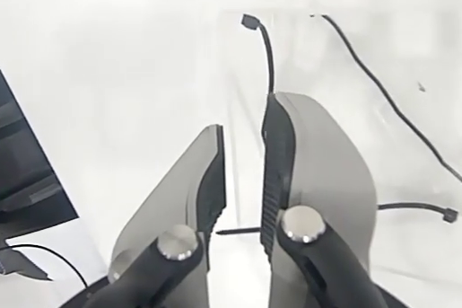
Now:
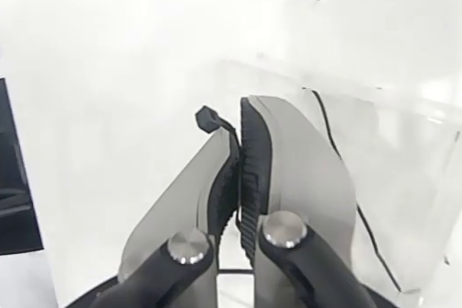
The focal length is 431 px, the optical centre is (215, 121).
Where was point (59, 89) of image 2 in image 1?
[26, 27]
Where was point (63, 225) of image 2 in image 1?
[69, 159]
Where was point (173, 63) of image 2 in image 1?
out of view
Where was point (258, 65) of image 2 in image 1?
out of view
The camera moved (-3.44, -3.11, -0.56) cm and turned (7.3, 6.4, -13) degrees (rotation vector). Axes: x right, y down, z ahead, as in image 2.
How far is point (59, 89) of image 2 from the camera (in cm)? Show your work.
Match in image 1: (26, 27)
Lens distortion: small
Without the rotation = (26, 27) rotated by (-7.3, -6.4, 13) degrees = (-7, 33)
Parallax in x = -7 - 59 = -66 px
Pixels from centre = -7 - 215 = -222 px
Depth = (focal length * move right - pixels from centre * move ahead) / parallax = (431 * (-3.44) - (-222) * (-0.56)) / (-66) = (-1482.64 - 124.32) / (-66) = -1606.96 / (-66) = 24.3 cm
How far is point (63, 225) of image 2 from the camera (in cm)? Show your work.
Match in image 1: (69, 159)
Lens distortion: small
Without the rotation = (69, 159) rotated by (-7.3, -6.4, 13) degrees = (-1, 176)
Parallax in x = -1 - 63 = -64 px
Pixels from centre = -1 - 215 = -216 px
Depth = (focal length * move right - pixels from centre * move ahead) / parallax = (431 * (-3.44) - (-216) * (-0.56)) / (-64) = (-1482.64 - 120.96) / (-64) = -1603.6 / (-64) = 25.1 cm
